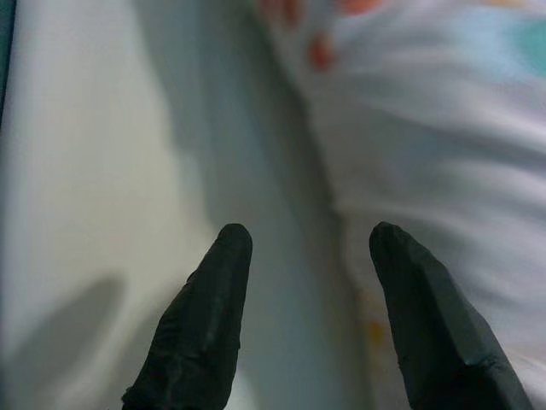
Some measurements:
Who's closer to the camera, pixel (495, 344) or pixel (478, 283)?

Pixel (495, 344).

Who's closer to the camera, pixel (188, 173) or pixel (448, 362)?

Pixel (448, 362).

Who's closer to the camera, pixel (390, 70) or pixel (237, 316)?

Pixel (237, 316).

From where this photo was taken, how far away is pixel (133, 81)? Roughly is fine.

Roughly 218 mm.

